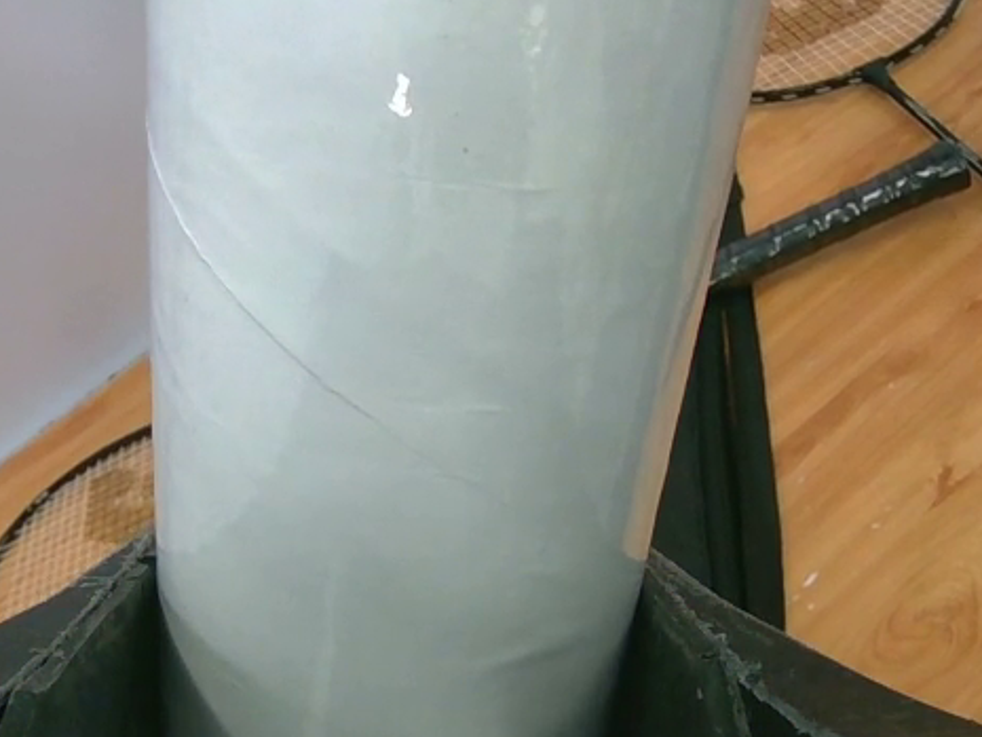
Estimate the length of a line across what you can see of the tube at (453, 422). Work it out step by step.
Real size ≈ 5.5 cm
Edge pixels: (155, 422), (674, 422)
Size in the image = 674 - 155 = 519 px
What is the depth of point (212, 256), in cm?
8.5
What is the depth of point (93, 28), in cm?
62.6
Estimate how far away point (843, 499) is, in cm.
41.5
